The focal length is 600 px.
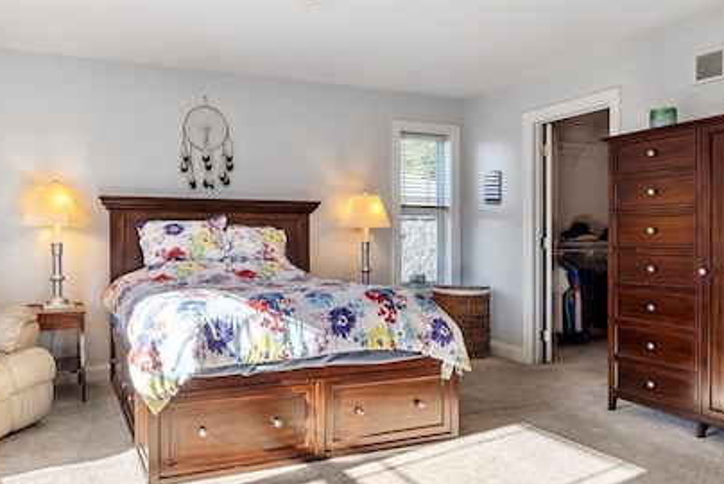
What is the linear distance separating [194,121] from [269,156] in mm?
681

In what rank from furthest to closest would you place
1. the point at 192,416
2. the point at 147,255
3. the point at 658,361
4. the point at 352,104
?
the point at 352,104, the point at 147,255, the point at 658,361, the point at 192,416

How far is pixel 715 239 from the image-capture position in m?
3.23

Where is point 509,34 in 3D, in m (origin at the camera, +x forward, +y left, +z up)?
(4.13, -0.97, 1.38)

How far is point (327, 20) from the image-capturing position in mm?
3743

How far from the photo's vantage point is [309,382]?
112 inches

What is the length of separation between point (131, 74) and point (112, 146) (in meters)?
0.58

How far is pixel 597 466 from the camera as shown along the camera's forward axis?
2.84m

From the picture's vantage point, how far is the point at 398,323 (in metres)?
3.03

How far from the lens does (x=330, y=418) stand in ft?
9.53

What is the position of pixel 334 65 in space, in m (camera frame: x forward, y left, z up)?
(4.73, 0.23, 1.38)

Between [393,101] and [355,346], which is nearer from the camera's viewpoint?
[355,346]

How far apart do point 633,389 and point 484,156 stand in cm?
267

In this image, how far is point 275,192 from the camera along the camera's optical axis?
506 cm

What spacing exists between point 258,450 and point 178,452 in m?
0.37

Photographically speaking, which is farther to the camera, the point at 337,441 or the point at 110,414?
the point at 110,414

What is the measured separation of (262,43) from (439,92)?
2.06 m

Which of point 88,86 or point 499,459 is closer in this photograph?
point 499,459

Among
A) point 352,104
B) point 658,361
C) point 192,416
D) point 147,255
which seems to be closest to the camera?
point 192,416

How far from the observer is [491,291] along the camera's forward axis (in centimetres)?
561

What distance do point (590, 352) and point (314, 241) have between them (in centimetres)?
278

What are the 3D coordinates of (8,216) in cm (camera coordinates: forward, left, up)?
(412, 252, 19)

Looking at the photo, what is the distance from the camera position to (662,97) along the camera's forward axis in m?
4.10
